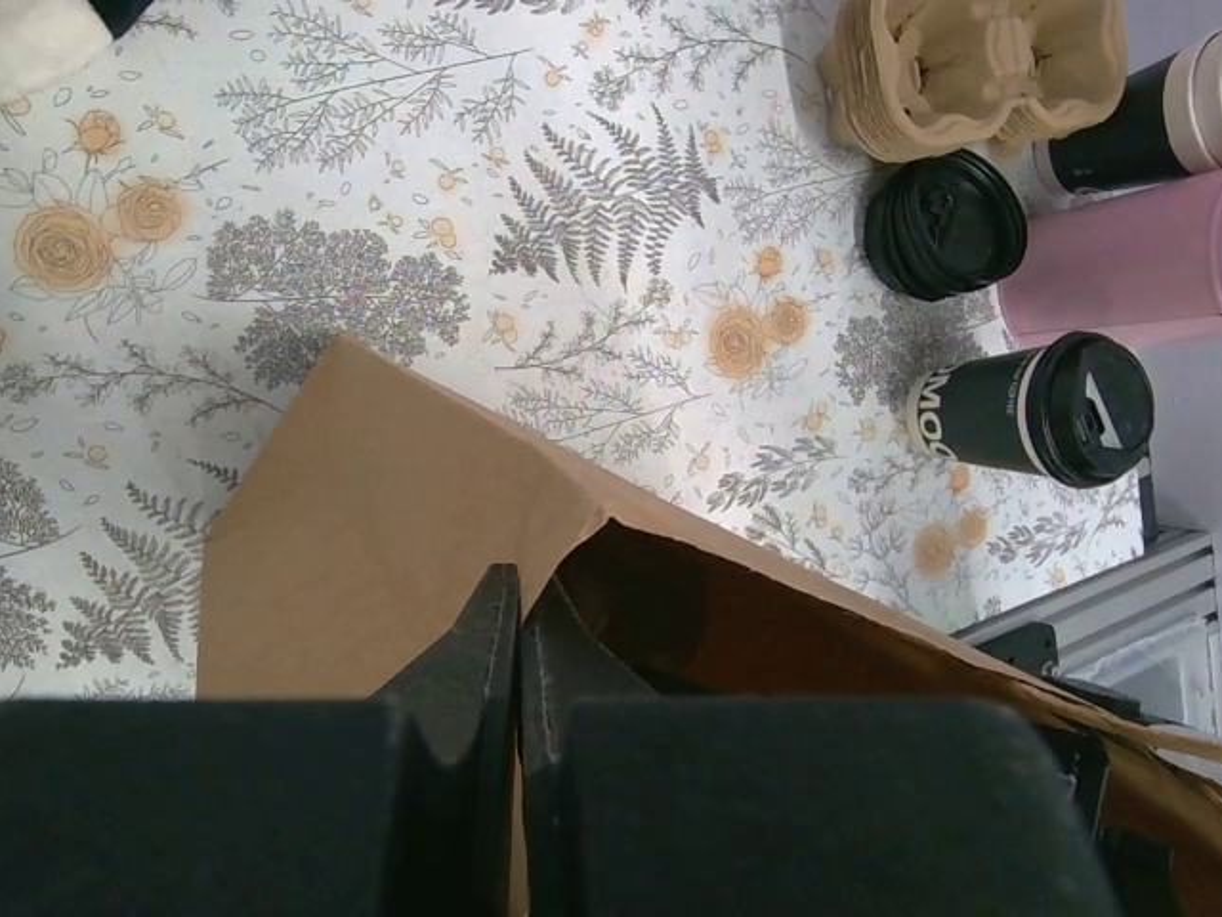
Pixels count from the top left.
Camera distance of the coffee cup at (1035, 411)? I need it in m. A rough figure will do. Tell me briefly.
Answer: The distance from the camera to the coffee cup at (1035, 411) is 0.46 metres.
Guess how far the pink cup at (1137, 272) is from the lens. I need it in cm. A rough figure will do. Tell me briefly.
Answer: The pink cup at (1137, 272) appears at a camera distance of 51 centimetres.
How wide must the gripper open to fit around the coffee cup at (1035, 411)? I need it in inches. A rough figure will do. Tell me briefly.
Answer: From the image, the width of the coffee cup at (1035, 411) is estimated at 3 inches.
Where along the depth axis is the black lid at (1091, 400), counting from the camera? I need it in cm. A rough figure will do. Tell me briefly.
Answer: The camera is separated from the black lid at (1091, 400) by 46 centimetres.
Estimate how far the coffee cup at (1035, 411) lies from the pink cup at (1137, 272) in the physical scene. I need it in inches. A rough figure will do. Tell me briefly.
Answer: Straight-line distance, the pink cup at (1137, 272) to the coffee cup at (1035, 411): 5 inches.
